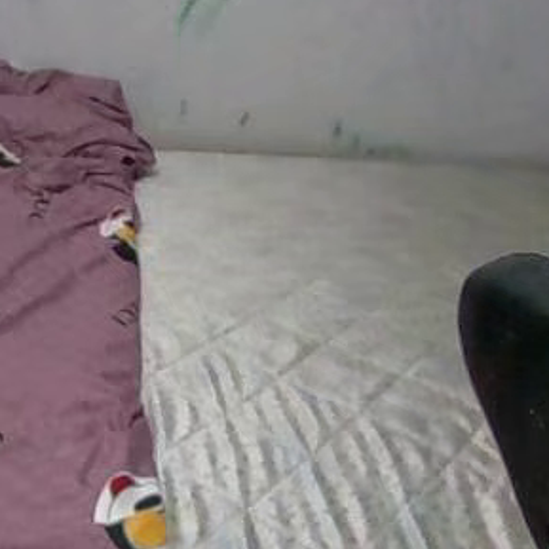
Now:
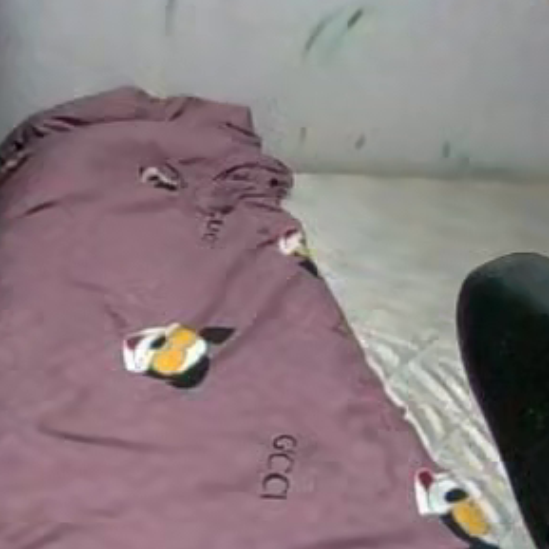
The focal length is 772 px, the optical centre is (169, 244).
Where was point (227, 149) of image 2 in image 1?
[82, 125]
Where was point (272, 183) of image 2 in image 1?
[125, 161]
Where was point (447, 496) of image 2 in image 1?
[137, 504]
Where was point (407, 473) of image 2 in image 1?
[102, 478]
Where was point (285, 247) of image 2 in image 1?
[106, 229]
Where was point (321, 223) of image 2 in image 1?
[175, 204]
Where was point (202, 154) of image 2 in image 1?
[53, 130]
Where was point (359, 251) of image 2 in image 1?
[198, 234]
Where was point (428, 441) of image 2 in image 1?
[163, 442]
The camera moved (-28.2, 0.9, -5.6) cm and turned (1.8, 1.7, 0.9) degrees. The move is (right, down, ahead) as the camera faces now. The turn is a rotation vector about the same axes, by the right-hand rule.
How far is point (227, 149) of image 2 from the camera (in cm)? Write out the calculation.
In image 1: (82, 125)
Lens distortion: small
Corrected for the turn = (82, 125) rotated by (-1.8, -1.7, -0.9) degrees = (57, 151)
Disparity in x = 57 - 227 = -170 px
Pixels from centre = 57 - 169 = -112 px
Depth = (focal length · move right - pixels from centre · move ahead) / disparity = (772 · (-28.2) - (-112) · (-5.6)) / (-170) = (-21770.4 - 627.2) / (-170) = -22397.6 / (-170) = 131.8 cm
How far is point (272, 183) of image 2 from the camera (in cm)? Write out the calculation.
In image 1: (125, 161)
Lens distortion: small
Corrected for the turn = (125, 161) rotated by (-1.8, -1.7, -0.9) degrees = (101, 186)
Disparity in x = 101 - 272 = -171 px
Pixels from centre = 101 - 169 = -68 px
Depth = (focal length · move right - pixels from centre · move ahead) / disparity = (772 · (-28.2) - (-68) · (-5.6)) / (-171) = (-21770.4 - 380.8) / (-171) = -22151.2 / (-171) = 129.5 cm
